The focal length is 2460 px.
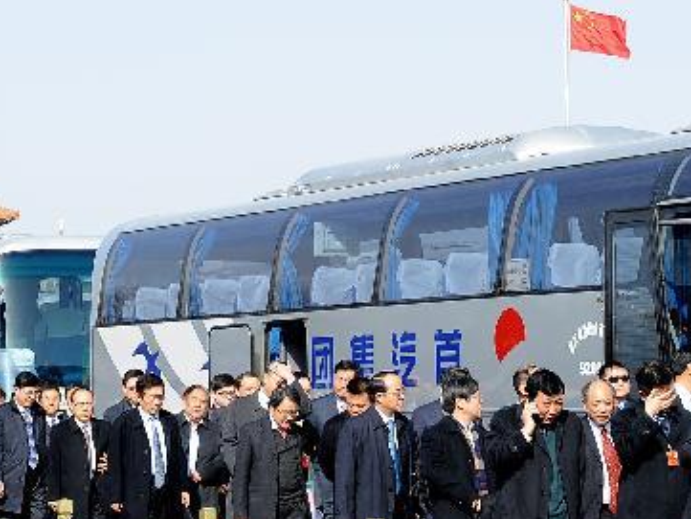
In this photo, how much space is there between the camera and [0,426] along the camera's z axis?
20756mm

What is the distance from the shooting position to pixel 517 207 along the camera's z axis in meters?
20.5

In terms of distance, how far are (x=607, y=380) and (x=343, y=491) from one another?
2473mm

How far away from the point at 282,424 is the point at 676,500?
161 inches

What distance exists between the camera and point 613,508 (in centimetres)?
1430

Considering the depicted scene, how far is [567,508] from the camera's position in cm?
1425

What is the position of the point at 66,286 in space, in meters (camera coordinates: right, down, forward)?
(-3.57, 0.34, 31.36)

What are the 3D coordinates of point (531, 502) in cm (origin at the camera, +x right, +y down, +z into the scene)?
(107, 141, 1429)

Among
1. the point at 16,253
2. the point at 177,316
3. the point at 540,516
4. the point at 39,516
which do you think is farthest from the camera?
the point at 16,253

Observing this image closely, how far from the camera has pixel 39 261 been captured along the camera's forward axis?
3116cm

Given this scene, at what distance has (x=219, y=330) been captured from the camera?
80.4 feet

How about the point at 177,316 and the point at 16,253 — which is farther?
the point at 16,253

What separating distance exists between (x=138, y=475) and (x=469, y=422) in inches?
159

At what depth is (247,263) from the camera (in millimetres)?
24232

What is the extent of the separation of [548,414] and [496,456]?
0.47m

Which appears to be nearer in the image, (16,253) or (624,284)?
(624,284)

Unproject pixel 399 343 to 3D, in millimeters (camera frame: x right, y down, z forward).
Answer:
(469, 738, 21628)

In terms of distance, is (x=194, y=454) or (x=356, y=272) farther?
(x=356, y=272)

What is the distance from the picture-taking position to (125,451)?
18.6 metres

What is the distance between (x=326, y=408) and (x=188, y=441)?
3.19 metres

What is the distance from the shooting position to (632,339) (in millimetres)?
18982

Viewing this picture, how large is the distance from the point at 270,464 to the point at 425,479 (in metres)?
2.06

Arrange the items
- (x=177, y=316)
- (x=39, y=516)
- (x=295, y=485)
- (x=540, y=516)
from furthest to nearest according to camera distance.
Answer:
(x=177, y=316)
(x=39, y=516)
(x=295, y=485)
(x=540, y=516)
